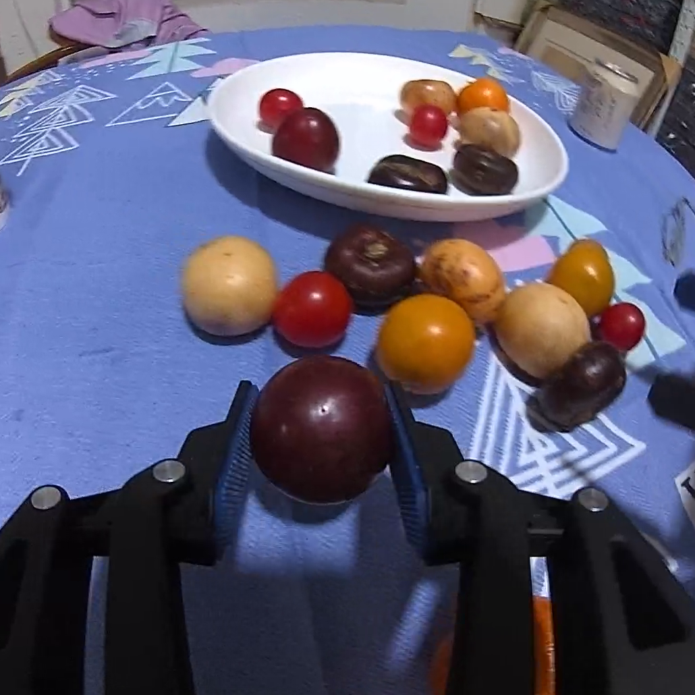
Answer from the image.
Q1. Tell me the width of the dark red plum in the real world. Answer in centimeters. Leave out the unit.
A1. 3.6

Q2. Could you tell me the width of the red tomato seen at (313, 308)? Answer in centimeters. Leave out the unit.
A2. 2.9

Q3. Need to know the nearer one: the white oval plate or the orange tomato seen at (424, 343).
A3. orange tomato

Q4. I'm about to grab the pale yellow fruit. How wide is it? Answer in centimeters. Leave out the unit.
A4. 3.9

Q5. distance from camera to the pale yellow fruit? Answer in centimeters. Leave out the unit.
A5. 15.7

